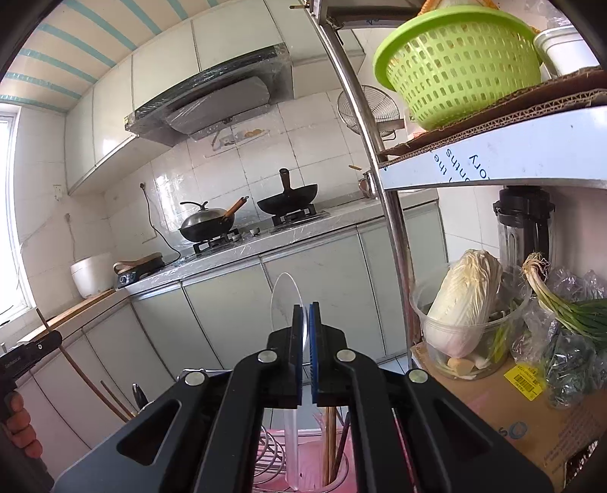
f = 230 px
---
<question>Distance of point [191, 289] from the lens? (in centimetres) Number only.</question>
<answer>94.3</answer>
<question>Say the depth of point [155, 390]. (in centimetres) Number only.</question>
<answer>88.0</answer>
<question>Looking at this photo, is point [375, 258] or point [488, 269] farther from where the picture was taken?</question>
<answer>point [375, 258]</answer>
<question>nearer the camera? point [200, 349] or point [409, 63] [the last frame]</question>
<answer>point [409, 63]</answer>
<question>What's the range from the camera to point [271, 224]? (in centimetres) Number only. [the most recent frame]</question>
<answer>142.0</answer>
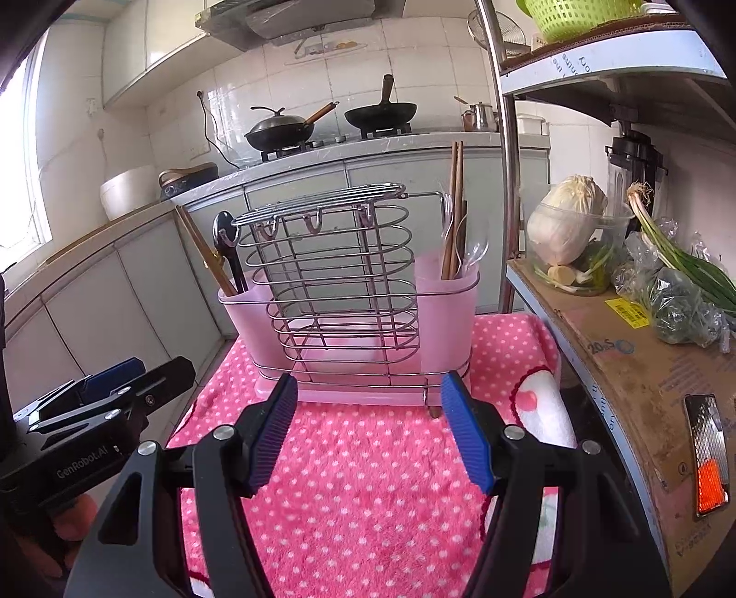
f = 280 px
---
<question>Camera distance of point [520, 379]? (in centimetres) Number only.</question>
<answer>31.1</answer>
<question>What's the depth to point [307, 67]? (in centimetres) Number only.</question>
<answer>110.0</answer>
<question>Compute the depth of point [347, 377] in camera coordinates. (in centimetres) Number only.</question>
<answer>33.1</answer>
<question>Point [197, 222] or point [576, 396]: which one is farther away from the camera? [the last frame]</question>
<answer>point [197, 222]</answer>
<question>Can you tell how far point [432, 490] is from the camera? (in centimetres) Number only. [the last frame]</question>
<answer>22.6</answer>
